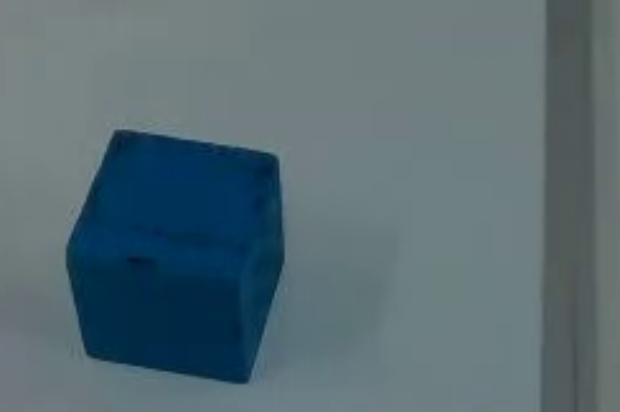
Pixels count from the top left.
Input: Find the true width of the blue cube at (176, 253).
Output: ~6.3 centimeters.
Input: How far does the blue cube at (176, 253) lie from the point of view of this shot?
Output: ~42.5 centimeters.
